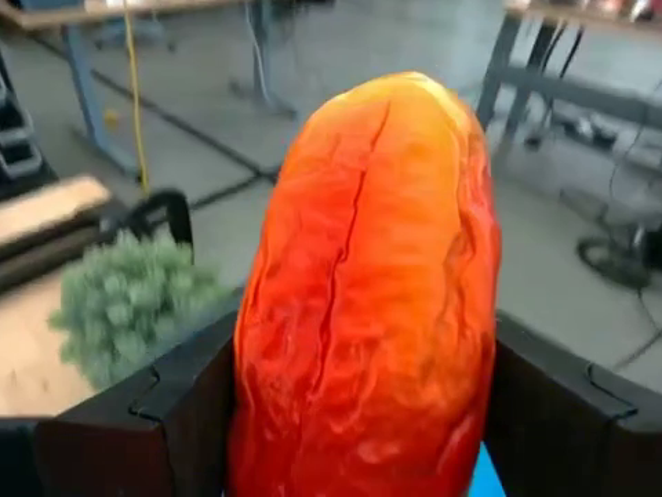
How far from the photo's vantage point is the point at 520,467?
0.078 meters

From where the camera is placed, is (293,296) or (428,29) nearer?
(293,296)

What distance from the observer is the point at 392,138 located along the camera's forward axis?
8.7cm

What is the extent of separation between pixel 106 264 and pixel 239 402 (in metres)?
0.314

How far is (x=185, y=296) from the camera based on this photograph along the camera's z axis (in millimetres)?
348

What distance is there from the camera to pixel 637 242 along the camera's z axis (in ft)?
6.994

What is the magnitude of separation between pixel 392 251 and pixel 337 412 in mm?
28

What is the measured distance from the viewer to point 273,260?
84 mm

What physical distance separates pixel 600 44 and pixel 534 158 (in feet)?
2.562

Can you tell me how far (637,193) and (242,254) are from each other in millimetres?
2186

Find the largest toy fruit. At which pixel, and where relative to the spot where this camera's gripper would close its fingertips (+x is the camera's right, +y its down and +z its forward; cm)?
(366, 282), offset (0.2, -1.3, -3.2)

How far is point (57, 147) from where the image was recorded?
2.322 metres

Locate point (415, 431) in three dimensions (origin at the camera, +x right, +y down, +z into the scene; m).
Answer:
(0.014, 0.030, 0.072)

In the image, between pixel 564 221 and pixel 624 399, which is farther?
pixel 564 221

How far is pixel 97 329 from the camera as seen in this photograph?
32.5 centimetres

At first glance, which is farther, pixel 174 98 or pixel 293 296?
pixel 174 98

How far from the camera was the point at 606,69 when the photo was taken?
2.751 meters

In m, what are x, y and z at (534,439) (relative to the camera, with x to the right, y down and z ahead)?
(0.033, 0.031, 0.074)
